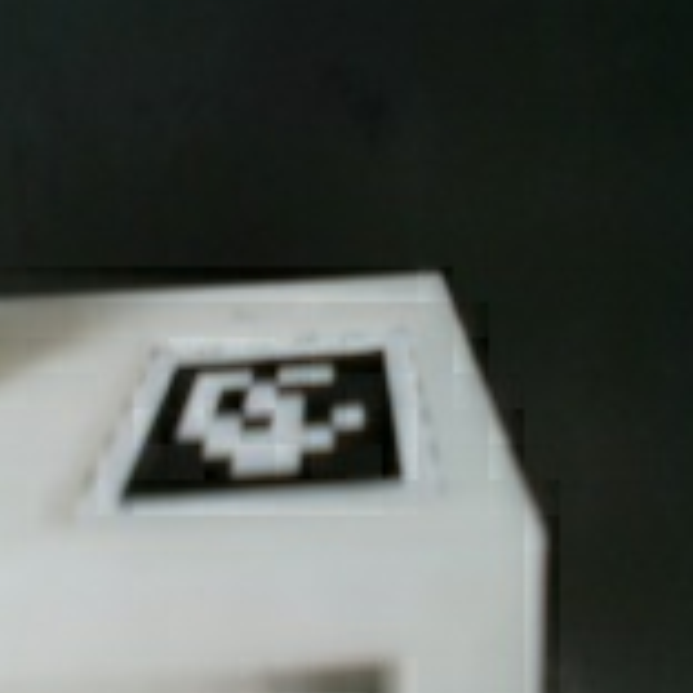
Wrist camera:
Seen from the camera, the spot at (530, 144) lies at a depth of 0.139m.
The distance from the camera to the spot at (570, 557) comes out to 0.150m.
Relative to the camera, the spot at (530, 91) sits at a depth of 0.138m.
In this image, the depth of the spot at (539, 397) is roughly 0.146m.
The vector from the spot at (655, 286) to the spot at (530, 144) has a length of 0.031m.
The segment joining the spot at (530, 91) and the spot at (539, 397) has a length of 0.035m.
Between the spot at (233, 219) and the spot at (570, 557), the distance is 0.082m.
